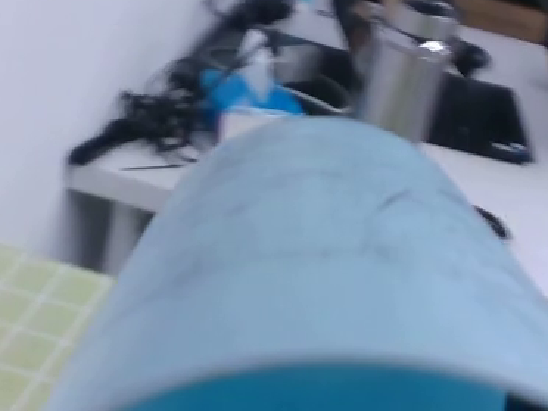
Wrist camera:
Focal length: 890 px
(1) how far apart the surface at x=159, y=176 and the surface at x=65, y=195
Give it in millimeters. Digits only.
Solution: 89
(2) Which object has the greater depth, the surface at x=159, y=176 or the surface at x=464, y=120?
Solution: surface at x=464, y=120
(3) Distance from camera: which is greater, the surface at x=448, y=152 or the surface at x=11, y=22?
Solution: surface at x=448, y=152
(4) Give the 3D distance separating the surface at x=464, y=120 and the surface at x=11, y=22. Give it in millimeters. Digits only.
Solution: 653
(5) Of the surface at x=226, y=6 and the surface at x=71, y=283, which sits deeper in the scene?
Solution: surface at x=226, y=6
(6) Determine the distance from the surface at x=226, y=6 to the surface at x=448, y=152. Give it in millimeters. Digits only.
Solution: 321
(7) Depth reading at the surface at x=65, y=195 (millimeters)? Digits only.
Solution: 822
